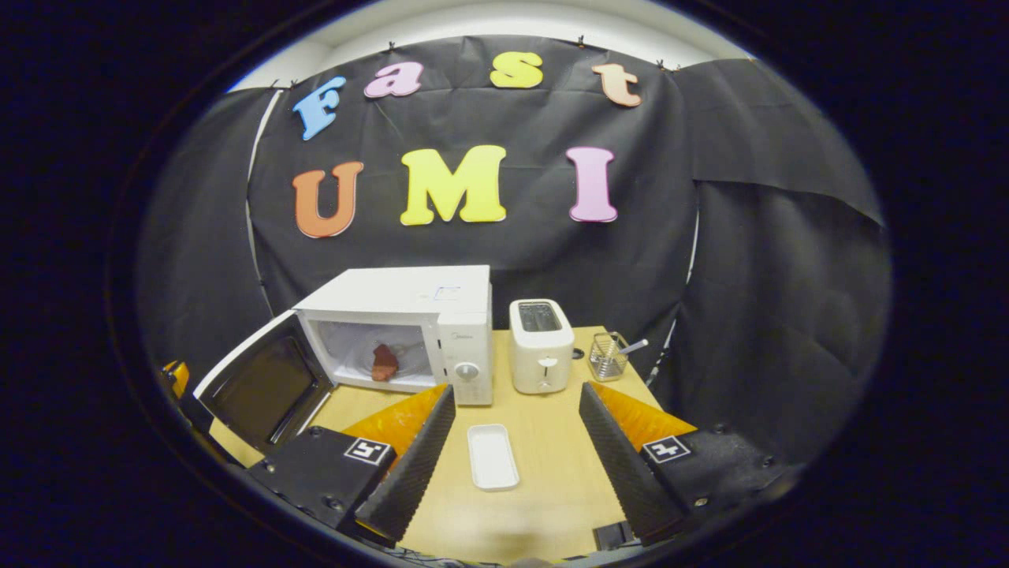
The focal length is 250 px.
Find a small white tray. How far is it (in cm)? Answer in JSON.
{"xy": [492, 457], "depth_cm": 35.0}
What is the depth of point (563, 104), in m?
0.65
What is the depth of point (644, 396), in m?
0.49
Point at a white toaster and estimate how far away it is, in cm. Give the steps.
Pixel: (540, 347)
Edges: (510, 347), (573, 346)
Size in the image = sqrt((573 - 510)**2 + (347 - 346)**2) = 63 px
Real size ~ 12.5 cm
Distance = focal length * real size / size in the image = 250 * 12.5 / 63 = 49.6 cm
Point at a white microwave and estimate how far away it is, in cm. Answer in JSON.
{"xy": [410, 304], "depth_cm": 42.8}
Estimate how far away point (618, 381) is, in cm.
54.9
